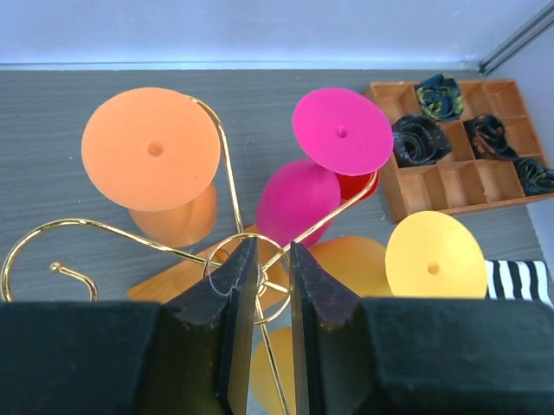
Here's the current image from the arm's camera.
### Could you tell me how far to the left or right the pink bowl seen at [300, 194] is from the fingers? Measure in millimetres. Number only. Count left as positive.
-22

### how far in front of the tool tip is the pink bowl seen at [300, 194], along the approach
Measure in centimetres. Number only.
11.9

